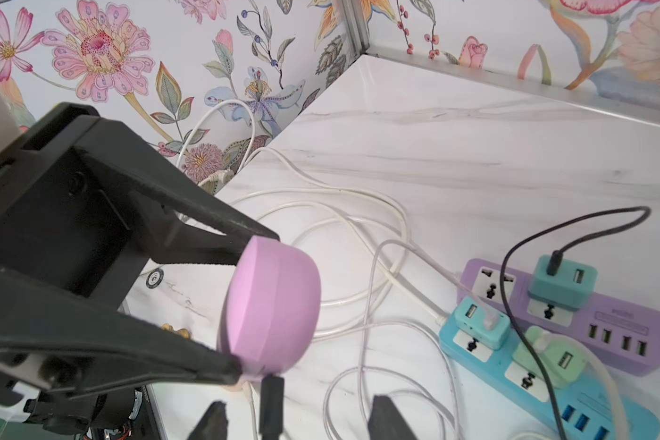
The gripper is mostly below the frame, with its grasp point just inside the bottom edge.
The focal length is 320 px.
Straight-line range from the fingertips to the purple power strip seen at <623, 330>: 34.1cm.
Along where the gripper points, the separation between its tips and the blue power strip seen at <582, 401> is 12.1cm.
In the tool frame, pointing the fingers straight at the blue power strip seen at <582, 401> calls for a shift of 24.2cm to the right and 14.0cm down.
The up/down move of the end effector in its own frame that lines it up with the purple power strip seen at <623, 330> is 9.8cm down.
